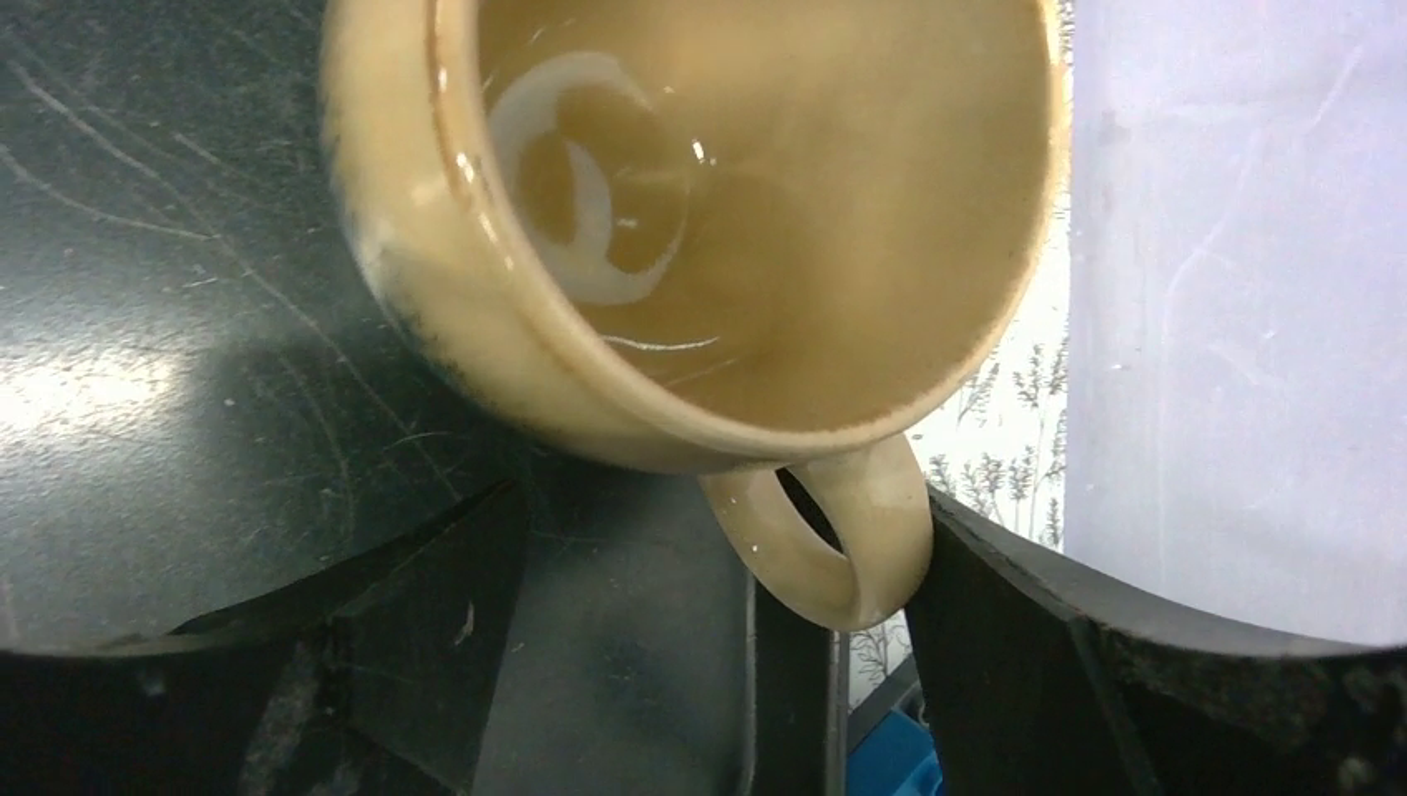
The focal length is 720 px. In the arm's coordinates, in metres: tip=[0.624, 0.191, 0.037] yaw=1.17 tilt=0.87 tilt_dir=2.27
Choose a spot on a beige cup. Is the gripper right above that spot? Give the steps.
Beige cup: at (696, 203)
Where the gripper would land: (706, 494)
Offset right in the picture ≈ 0.005 m
Offset up in the picture ≈ 0.062 m
Picture right, in the arm's axes = (cos(yaw), sin(yaw)) = (cos(1.17), sin(1.17)) = (0.390, 0.921)
Picture up, in the arm's axes = (-sin(yaw), cos(yaw)) = (-0.921, 0.390)
Move = offset right × picture right + offset up × picture up = 0.005 × (0.390, 0.921) + 0.062 × (-0.921, 0.390) = (-0.055, 0.029) m
Target = tip + move = (0.624, 0.191) + (-0.055, 0.029) = (0.569, 0.220) m
Distance to move = √((-0.055)² + 0.029²) = 0.062 m
Lined up (within 0.02 m)? 0.062 ≥ 0.02, so no
